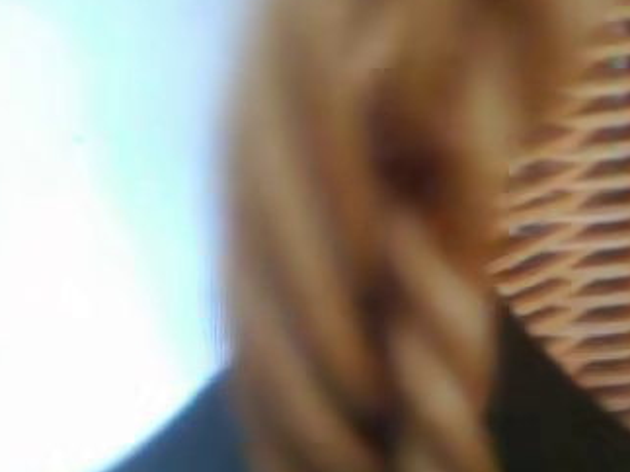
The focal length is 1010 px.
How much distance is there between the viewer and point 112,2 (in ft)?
0.465

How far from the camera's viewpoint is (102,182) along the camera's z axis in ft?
0.506

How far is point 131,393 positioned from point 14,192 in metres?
0.041

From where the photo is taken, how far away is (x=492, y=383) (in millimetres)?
92

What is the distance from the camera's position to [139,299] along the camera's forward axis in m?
0.165

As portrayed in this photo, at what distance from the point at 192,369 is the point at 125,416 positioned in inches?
0.53

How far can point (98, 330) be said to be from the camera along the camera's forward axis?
0.166m

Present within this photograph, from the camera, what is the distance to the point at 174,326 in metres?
0.169

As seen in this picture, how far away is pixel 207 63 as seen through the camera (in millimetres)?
149

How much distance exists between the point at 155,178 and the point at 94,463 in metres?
0.054

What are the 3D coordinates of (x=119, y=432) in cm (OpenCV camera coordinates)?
(-3.2, 3.2, 17.7)

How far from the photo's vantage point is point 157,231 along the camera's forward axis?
16.0 cm

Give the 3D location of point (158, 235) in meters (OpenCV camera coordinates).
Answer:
(-0.024, 0.000, 0.160)

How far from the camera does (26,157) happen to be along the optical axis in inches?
5.90

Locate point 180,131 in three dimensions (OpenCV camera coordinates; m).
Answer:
(-0.020, -0.016, 0.153)
